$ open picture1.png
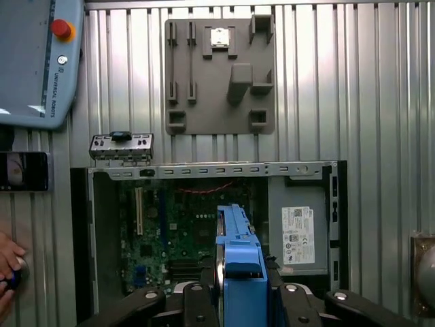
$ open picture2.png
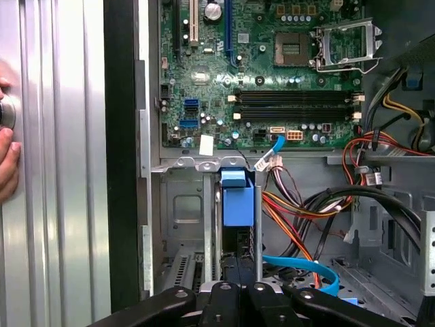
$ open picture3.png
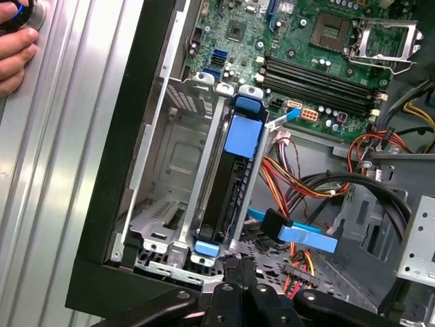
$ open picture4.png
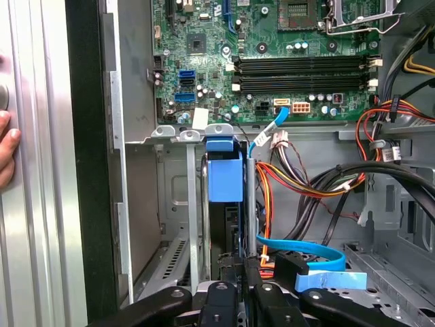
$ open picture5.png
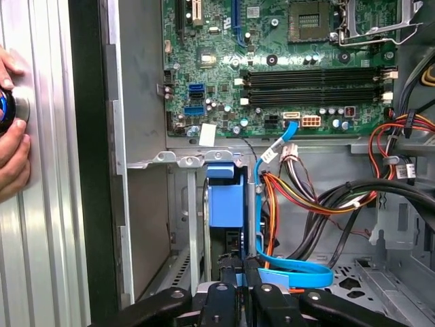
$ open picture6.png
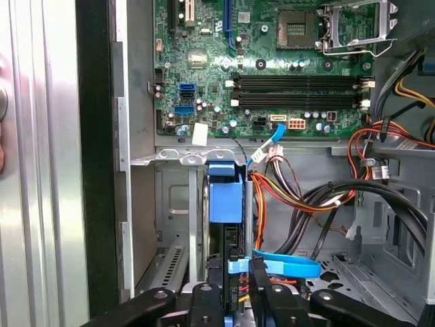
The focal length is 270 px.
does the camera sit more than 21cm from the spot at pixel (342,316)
no
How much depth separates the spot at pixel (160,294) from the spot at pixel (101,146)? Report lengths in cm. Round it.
~5cm
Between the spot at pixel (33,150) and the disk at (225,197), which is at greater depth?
the spot at pixel (33,150)
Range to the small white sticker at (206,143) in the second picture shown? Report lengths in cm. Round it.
~27cm
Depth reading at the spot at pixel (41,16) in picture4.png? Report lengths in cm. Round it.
~32cm
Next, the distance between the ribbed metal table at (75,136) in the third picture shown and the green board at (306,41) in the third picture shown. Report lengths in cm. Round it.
~31cm
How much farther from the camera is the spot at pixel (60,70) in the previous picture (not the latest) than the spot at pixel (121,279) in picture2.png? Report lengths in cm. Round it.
16cm
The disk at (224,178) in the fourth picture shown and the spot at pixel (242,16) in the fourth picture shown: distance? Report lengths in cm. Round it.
~21cm
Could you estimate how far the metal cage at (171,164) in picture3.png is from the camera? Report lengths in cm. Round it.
~34cm
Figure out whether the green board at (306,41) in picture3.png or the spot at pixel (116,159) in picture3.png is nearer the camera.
the spot at pixel (116,159) in picture3.png
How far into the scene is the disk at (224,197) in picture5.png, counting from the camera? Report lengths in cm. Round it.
~17cm
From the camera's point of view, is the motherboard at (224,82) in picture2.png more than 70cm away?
no
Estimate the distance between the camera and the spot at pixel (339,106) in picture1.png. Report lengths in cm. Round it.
~52cm
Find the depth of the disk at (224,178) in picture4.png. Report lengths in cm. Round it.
~17cm
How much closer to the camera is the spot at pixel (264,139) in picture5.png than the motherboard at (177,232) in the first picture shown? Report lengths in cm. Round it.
19cm
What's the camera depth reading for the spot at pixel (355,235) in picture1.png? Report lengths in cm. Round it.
~52cm
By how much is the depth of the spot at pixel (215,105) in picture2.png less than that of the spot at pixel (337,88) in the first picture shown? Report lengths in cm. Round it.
19cm
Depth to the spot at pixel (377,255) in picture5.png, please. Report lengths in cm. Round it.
~31cm
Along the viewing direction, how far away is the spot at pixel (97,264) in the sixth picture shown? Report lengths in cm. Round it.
~16cm
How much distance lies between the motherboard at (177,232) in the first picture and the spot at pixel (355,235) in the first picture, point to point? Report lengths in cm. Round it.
~34cm
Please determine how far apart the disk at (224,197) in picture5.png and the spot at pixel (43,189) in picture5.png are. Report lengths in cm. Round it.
~30cm
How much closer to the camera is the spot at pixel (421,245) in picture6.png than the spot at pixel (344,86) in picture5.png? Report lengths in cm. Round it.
8cm
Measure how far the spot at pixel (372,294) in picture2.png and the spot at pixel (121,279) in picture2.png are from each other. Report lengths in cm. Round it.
~23cm
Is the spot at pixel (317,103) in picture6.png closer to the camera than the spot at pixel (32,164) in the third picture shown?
yes
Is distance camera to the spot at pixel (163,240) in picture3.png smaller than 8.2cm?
no
